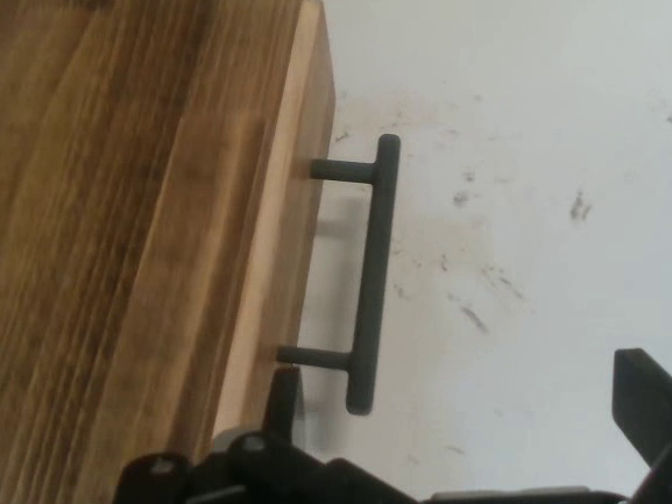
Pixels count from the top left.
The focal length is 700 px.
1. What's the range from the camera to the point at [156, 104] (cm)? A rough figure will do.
Its depth is about 39 cm.
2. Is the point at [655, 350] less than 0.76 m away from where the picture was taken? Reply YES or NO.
YES.
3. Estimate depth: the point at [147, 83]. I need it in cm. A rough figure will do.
Looks like 40 cm.
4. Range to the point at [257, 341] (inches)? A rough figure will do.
That's 13 in.
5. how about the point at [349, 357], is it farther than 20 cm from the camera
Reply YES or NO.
YES.
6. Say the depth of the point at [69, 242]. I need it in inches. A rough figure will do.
Somewhere near 14 in.
